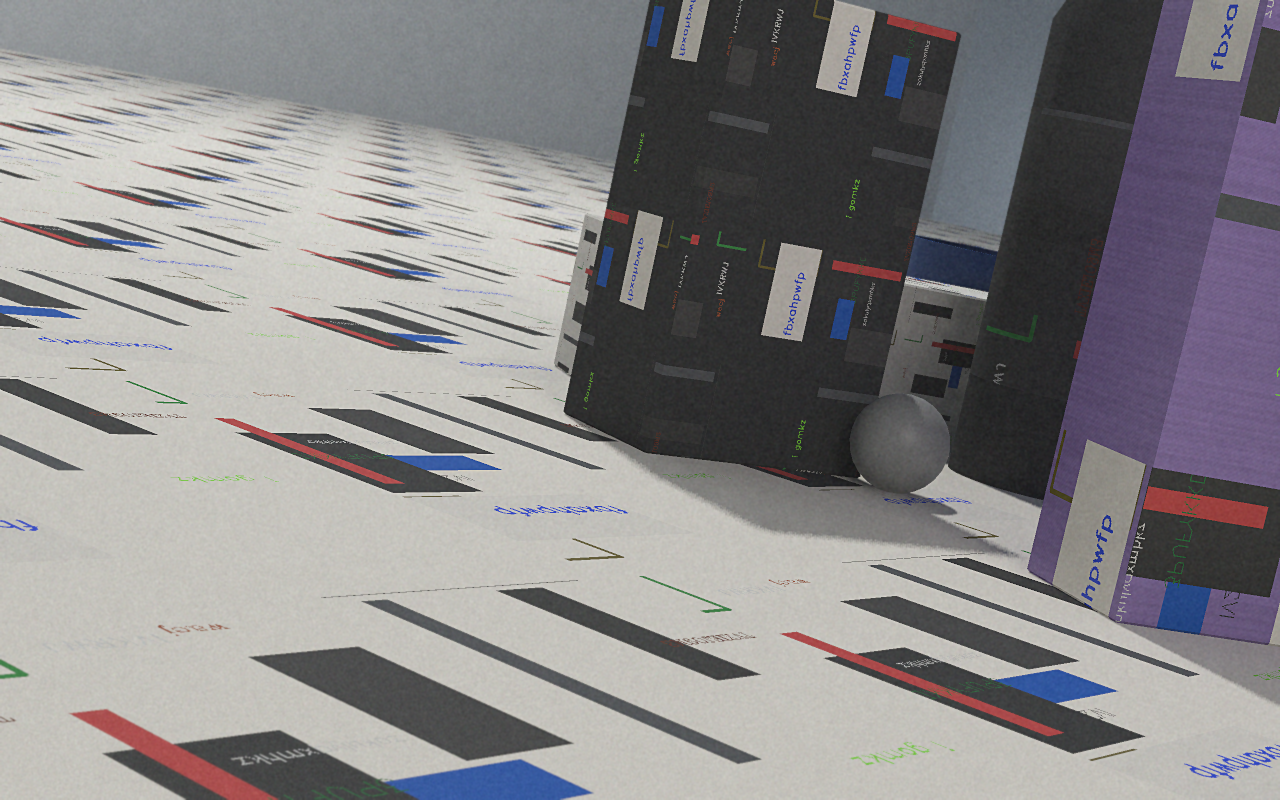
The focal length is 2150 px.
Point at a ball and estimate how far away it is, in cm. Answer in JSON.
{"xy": [899, 443], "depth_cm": 76.1}
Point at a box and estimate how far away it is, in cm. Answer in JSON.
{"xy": [759, 229], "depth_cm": 75.2}
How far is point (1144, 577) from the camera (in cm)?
62.2
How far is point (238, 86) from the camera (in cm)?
402.1
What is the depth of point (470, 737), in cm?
38.3
